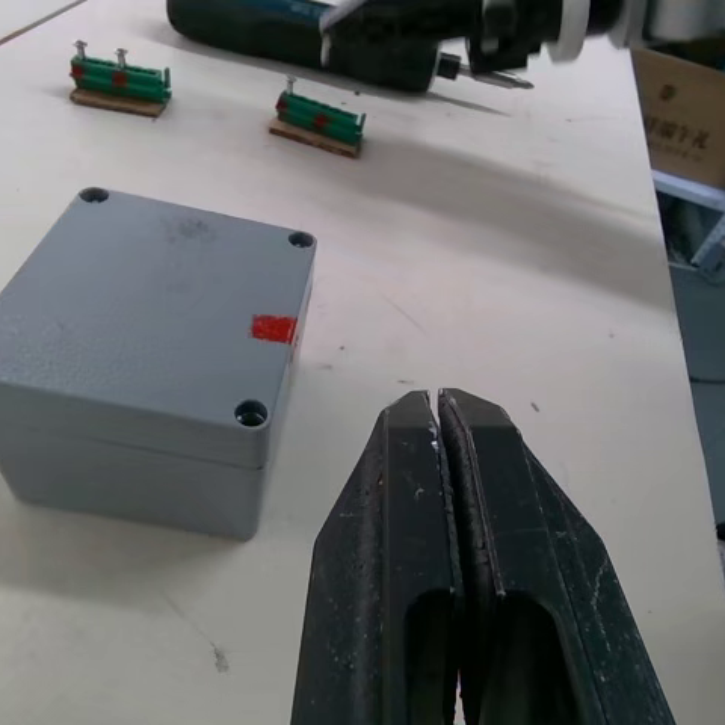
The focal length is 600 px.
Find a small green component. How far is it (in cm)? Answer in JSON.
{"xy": [302, 112], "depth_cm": 31.6}
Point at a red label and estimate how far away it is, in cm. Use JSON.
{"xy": [272, 328], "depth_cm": 15.4}
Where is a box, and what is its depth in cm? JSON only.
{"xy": [121, 381], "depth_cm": 13.2}
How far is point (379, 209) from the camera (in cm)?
29.4
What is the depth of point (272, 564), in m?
0.17
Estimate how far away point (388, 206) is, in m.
0.30
